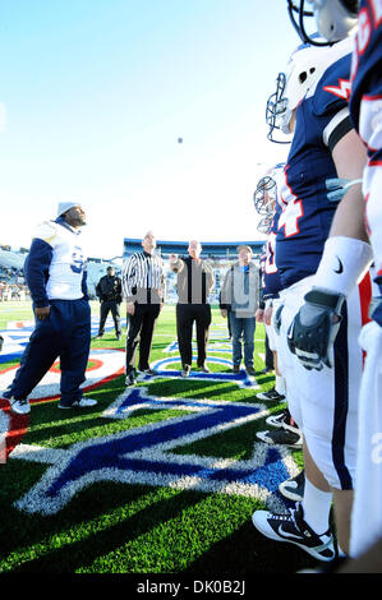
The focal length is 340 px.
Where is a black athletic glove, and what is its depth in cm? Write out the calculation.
Location: (316, 328)
Edges: (305, 368), (326, 290)
Span in pixels = sqrt((326 - 305)**2 + (368 - 290)**2) = 81 px
Actual span ~ 18.4 cm
Depth = focal length * actual span / span in pixels = 340 * 18.4 / 81 = 77.2 cm
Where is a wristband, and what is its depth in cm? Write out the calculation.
Location: (343, 264)
Edges: (323, 289), (360, 240)
Span in pixels = sqrt((360 - 323)**2 + (289 - 240)**2) = 61 px
Actual span ~ 13.7 cm
Depth = focal length * actual span / span in pixels = 340 * 13.7 / 61 = 76.4 cm
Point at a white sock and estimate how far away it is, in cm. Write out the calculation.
Location: (317, 507)
Edges: (305, 476), (321, 534)
Span in pixels = sqrt((321 - 305)**2 + (534 - 476)**2) = 60 px
Actual span ~ 20.2 cm
Depth = focal length * actual span / span in pixels = 340 * 20.2 / 60 = 114.5 cm
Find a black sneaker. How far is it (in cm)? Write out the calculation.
Location: (295, 532)
Edges: (253, 513), (335, 552)
Span in pixels = sqrt((335 - 253)**2 + (552 - 513)**2) = 91 px
Actual span ~ 32.1 cm
Depth = focal length * actual span / span in pixels = 340 * 32.1 / 91 = 119.9 cm
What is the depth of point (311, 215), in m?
1.088
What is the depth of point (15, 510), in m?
1.310
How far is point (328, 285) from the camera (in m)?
0.763
